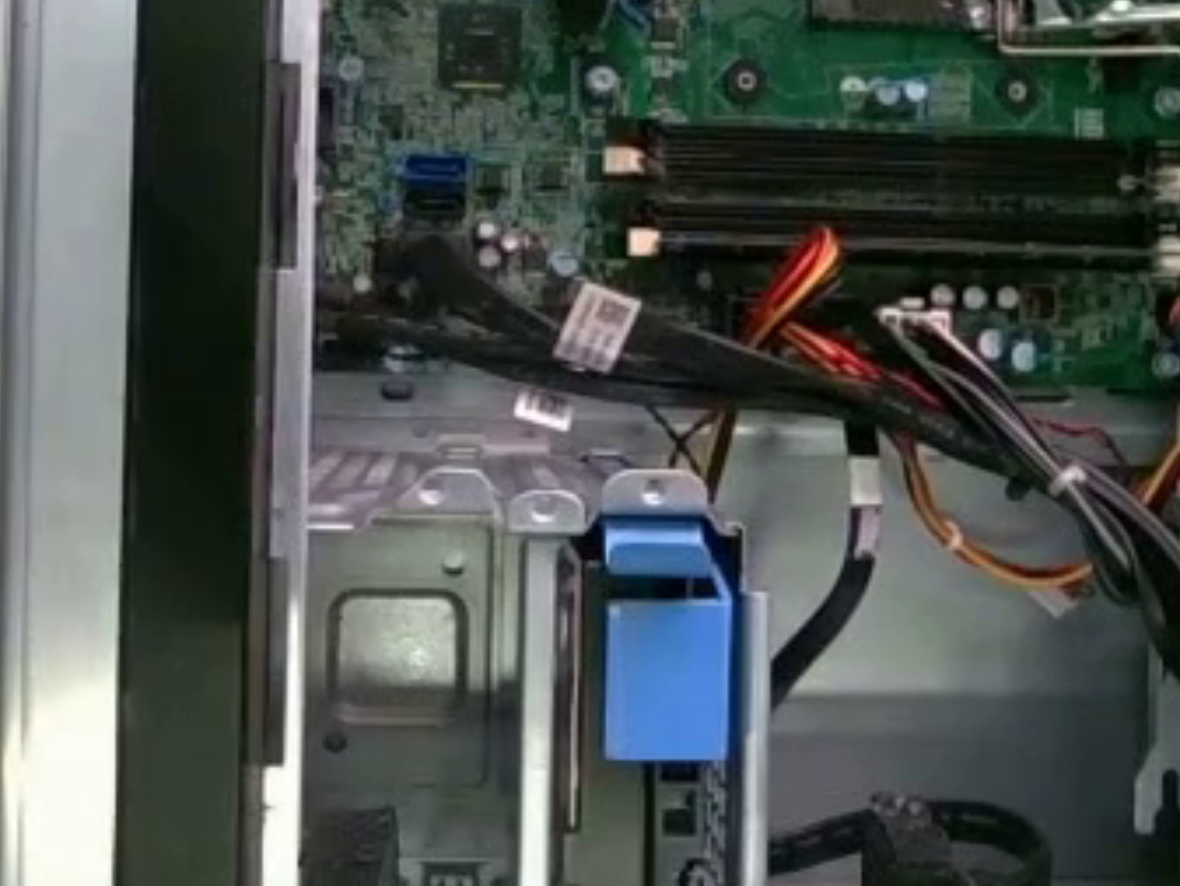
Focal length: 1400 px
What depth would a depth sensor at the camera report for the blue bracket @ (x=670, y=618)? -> Looks like 228 millimeters.
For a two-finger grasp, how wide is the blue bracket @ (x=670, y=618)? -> 21 millimeters wide.
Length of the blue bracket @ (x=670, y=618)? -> Around 40 millimeters long.
